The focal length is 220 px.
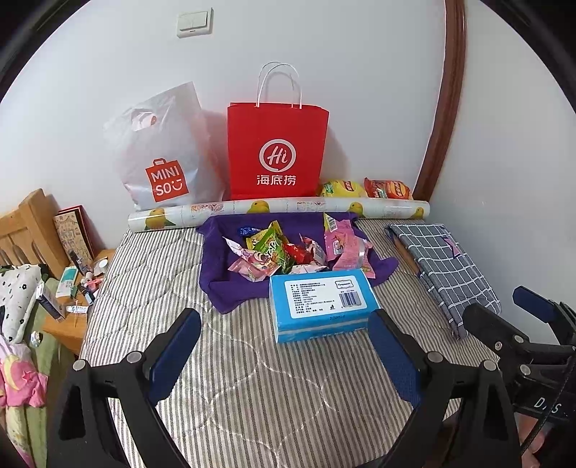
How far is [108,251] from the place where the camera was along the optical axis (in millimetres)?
659

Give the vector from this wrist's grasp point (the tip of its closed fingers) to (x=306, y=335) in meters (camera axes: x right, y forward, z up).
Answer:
(0.034, 0.177, -0.090)

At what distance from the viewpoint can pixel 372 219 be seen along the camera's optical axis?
0.600 m

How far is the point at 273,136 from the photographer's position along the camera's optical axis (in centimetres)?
44.6

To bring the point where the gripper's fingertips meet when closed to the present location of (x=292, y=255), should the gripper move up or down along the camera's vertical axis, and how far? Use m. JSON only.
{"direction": "up", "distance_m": 0.026}

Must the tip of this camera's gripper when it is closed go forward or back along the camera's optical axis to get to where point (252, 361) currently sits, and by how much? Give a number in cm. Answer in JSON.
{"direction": "forward", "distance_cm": 15.5}

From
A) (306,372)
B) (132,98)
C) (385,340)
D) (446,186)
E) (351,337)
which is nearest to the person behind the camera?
(385,340)

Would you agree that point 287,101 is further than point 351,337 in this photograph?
Yes

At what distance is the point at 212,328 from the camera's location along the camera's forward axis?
322 millimetres

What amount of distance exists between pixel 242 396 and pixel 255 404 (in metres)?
0.020

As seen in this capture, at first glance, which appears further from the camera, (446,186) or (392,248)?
(446,186)

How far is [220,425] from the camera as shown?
0.687 ft

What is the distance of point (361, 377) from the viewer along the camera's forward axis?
0.896ft

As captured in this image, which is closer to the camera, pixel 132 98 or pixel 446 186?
pixel 132 98

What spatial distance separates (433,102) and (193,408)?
1.006 meters

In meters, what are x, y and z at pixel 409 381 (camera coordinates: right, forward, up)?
(0.047, 0.063, -0.049)

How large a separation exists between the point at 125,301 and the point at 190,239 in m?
0.206

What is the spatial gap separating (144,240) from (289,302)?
389 mm

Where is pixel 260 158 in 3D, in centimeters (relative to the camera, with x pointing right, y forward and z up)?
(-5.4, 47.9, 21.2)

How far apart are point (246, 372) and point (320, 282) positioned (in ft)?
0.564

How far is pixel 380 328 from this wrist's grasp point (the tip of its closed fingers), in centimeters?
5.8

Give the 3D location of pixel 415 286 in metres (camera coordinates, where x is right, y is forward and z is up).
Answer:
(0.284, 0.417, -0.077)

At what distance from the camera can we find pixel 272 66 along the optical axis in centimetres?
41.3

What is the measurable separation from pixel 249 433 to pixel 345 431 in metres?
0.125

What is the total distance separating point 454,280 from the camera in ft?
1.318

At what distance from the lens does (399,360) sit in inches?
2.89

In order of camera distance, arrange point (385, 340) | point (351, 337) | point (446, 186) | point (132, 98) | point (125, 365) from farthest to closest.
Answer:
point (446, 186), point (132, 98), point (351, 337), point (385, 340), point (125, 365)
